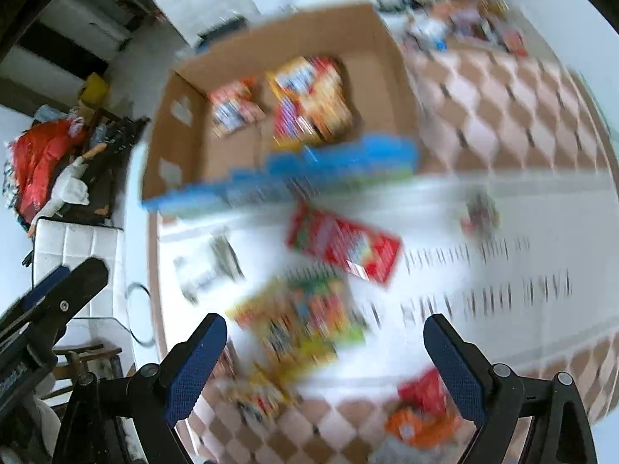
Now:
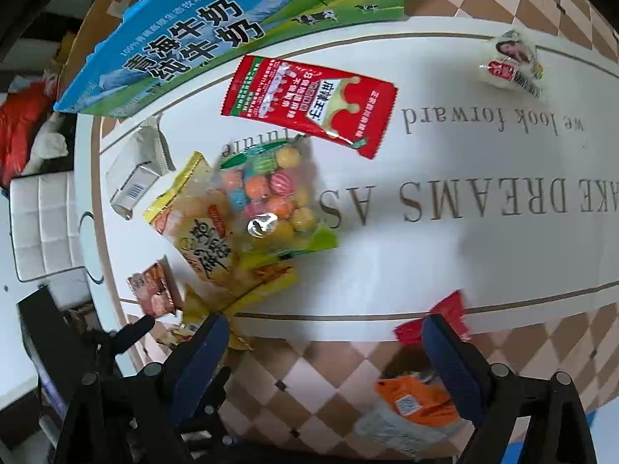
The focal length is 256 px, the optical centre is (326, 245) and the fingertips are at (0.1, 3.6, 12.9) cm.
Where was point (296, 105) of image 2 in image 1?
[339, 249]
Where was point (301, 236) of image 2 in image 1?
[340, 333]
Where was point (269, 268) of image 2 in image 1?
[318, 352]
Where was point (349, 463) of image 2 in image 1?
out of view
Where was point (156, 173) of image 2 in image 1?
[229, 277]
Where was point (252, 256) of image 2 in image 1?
[308, 345]
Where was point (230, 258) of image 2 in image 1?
[293, 345]
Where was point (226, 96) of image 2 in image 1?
[288, 231]
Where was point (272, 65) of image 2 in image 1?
[322, 216]
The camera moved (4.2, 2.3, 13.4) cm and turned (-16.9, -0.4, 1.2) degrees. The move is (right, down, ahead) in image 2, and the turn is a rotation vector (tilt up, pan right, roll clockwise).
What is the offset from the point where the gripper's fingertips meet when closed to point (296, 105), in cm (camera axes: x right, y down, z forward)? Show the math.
In image 1: (339, 249)
Lens distortion: too large to triangulate
Depth by eye ≈ 18.6 cm
Right of the camera ≈ -2.5 cm
Down from the camera ≈ -11.5 cm
Offset = (right, down, depth) - fingertips = (-2.5, -11.5, 18.6) - (0.1, 3.6, 12.9) = (-2.6, -15.1, 5.7) cm
Between the fingers? no
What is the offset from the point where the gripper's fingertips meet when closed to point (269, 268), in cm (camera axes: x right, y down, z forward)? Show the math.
In image 1: (318, 352)
Lens distortion: small
Corrected for the turn = (318, 352) rotated by (16.9, 0.4, -1.2) degrees = (322, 271)
Parallax in x = 322 - 269 = 53 px
Pixels from centre = 322 - 326 = -4 px
Depth = (focal length × move right - pixels from centre × move ahead) / parallax = (256 × 4.2 - (-4) × 13.4) / 53 = (1075.2 - (-53.6)) / 53 = 1128.8 / 53 = 21.3 cm
Right of the camera ≈ -4.9 cm
Down from the camera ≈ 1.9 cm
Offset = (right, down, depth) - fingertips = (-4.9, 1.9, 21.3) - (0.1, 3.6, 12.9) = (-5.0, -1.7, 8.4) cm
Between the fingers? no
